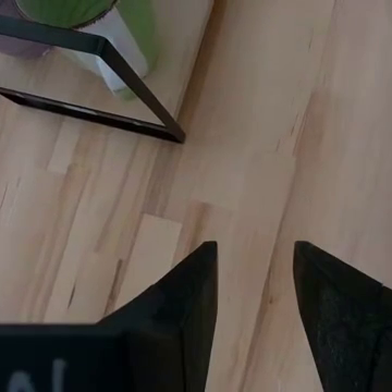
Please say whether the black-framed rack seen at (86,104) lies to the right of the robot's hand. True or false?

false

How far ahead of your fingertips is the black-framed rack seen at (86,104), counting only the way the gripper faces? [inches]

9.7 inches

